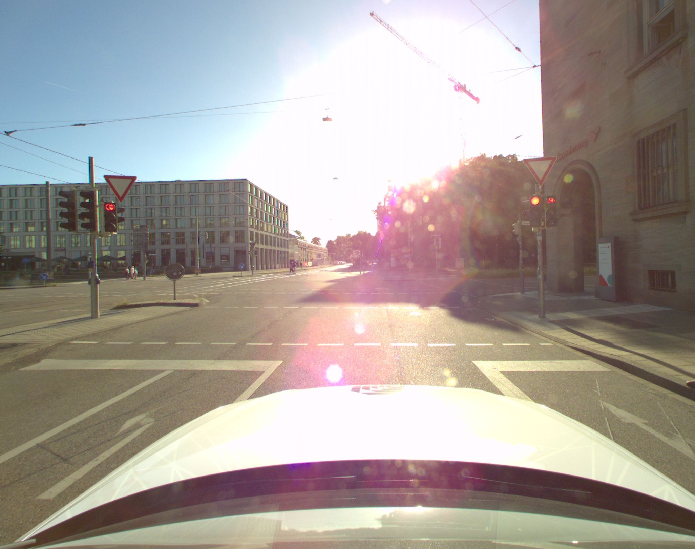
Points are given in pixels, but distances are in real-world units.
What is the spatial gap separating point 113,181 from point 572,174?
1550cm

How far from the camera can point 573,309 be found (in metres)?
8.76

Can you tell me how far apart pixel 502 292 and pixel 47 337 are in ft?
51.4

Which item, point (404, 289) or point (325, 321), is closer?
point (325, 321)

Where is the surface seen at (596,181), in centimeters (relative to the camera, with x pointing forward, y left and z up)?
(1022, -835, 308)

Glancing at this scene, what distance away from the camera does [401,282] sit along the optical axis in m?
22.4

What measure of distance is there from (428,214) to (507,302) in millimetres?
36262

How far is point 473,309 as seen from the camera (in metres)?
10.6

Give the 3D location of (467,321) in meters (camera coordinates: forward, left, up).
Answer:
(8.43, -3.15, -1.21)

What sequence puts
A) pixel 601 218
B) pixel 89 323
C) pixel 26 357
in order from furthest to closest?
pixel 601 218 > pixel 89 323 > pixel 26 357

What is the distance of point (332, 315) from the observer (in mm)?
9724

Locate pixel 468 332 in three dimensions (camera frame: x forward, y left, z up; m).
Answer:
(7.08, -2.69, -1.25)

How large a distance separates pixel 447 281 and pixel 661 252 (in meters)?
14.4

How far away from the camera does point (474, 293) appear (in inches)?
596

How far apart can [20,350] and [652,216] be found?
14223 mm

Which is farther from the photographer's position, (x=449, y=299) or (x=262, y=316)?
(x=449, y=299)

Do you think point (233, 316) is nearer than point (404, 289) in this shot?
Yes

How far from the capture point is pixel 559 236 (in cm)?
1280

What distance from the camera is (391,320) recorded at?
28.8 feet

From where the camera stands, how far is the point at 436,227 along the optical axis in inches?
1644

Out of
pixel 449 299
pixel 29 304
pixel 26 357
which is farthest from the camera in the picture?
pixel 29 304

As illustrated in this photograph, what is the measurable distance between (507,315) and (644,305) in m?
3.55

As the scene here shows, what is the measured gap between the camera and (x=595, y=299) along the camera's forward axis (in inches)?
388
